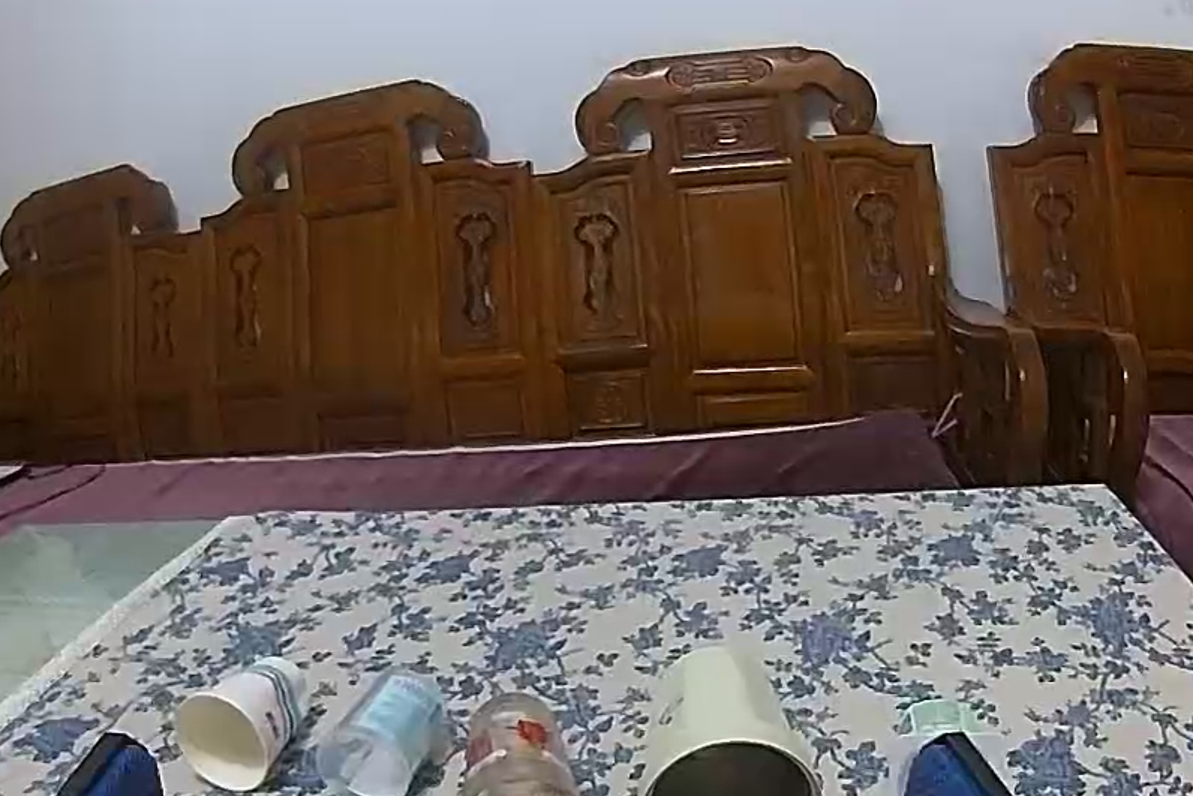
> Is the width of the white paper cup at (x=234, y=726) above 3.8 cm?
Yes.
